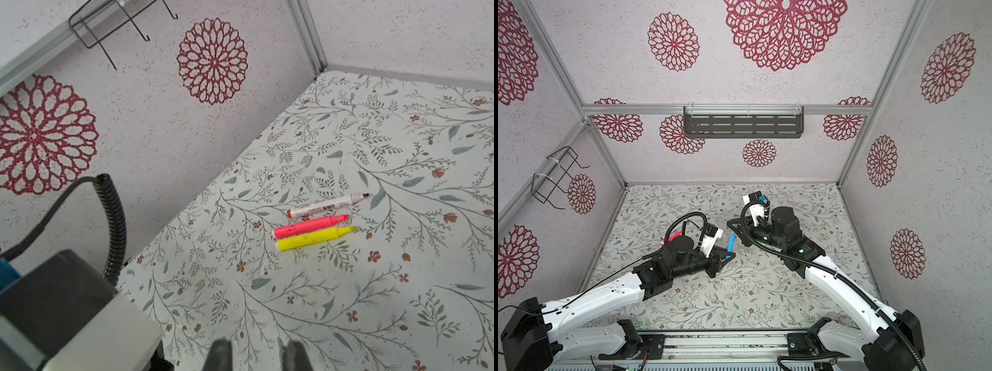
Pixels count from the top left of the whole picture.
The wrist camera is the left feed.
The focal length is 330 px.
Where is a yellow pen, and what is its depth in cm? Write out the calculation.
Location: (316, 237)
Edge pixels: (277, 246), (354, 228)
Size in pixels = √((354 − 277)² + (246 − 228)²) = 79 px
Real size ≈ 11.7 cm
Depth = focal length × real size / size in pixels = 330 × 11.7 / 79 = 48.9 cm
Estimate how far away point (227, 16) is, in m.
0.714
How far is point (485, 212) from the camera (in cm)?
40.5
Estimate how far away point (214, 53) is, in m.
0.723
